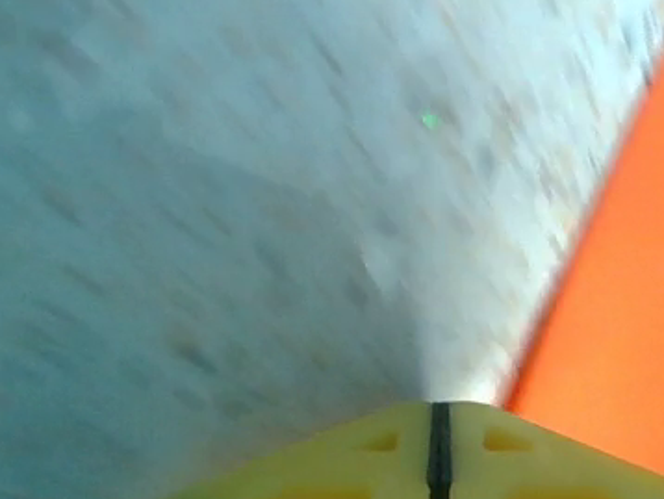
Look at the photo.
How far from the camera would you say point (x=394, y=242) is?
That's 8.6 centimeters.

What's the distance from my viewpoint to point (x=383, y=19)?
Estimated at 7.4 centimeters.

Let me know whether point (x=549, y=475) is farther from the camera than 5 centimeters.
Yep

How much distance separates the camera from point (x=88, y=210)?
It's about 6.9 centimeters away.

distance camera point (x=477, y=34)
Depth: 8.0 centimeters.

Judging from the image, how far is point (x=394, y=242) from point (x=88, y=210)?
Somewhere around 3.4 centimeters.

